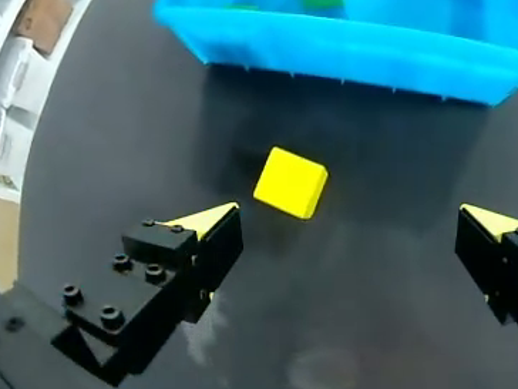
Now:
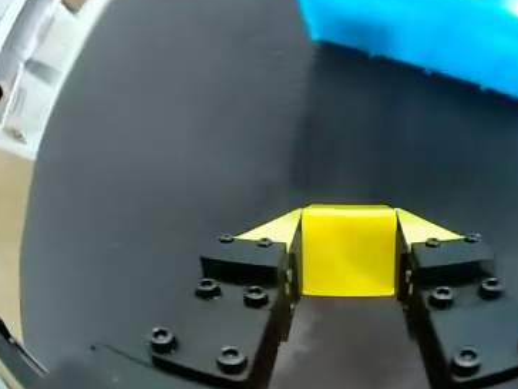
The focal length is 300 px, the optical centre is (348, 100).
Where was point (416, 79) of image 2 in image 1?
[288, 83]
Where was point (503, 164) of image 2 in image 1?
[372, 148]
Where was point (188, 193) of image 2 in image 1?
[130, 195]
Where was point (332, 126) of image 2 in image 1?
[223, 130]
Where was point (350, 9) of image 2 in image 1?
[212, 37]
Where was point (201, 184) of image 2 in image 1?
[138, 187]
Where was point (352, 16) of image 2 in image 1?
[217, 42]
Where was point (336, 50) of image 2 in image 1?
[222, 69]
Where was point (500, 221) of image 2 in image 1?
[375, 201]
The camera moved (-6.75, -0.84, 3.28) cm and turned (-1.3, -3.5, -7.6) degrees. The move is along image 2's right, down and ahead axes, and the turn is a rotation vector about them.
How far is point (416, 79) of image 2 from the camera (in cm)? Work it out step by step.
Match in image 1: (288, 83)
Lens distortion: small
Without the rotation = (288, 83) rotated by (1.3, 3.5, 7.6) degrees = (310, 70)
Parallax in x = 310 − 416 = -106 px
Pixels from centre = 310 − 348 = -38 px
Depth = (focal length × move right − pixels from centre × move ahead) ÷ parallax = (300 × (-6.75) − (-38) × 3.28) ÷ (-106) = (-2025 − (-124.64)) ÷ (-106) = -1900.36 ÷ (-106) = 17.9 cm
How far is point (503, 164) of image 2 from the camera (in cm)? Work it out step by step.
Match in image 1: (372, 148)
Lens distortion: too large to triangulate
Depth ≈ 15.7 cm
